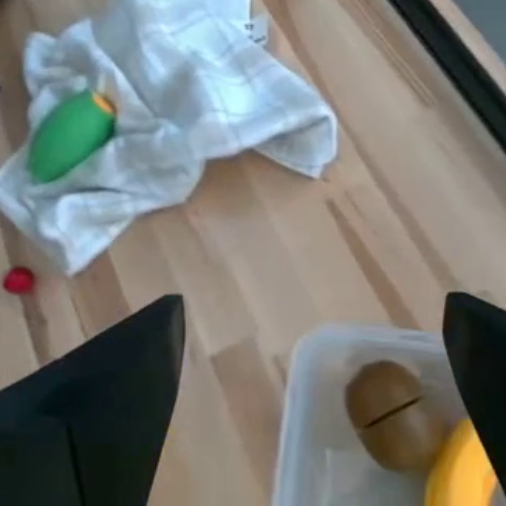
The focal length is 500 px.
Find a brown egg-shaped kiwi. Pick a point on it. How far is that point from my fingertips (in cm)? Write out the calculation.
Where the fingertips would meet: at (320, 314), depth ≈ 10.9 cm
Brown egg-shaped kiwi: at (398, 429), depth ≈ 30.4 cm
Forward = object depth - fingertip depth = 30.4 - 10.9 = 19.5 cm
Right of the fingertips ≈ 6.6 cm
Down from the fingertips ≈ 10.3 cm
Total distance = √(forward² + right² + down²) = √(19.5² + 6.6² + 10.3²) = 23.0 cm
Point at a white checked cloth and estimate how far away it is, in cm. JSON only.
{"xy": [209, 98], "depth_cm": 37.4}
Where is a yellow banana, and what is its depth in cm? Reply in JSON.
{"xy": [460, 477], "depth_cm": 29.7}
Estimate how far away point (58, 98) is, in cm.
45.3
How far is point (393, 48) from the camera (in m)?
0.44
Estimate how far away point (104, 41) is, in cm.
44.7
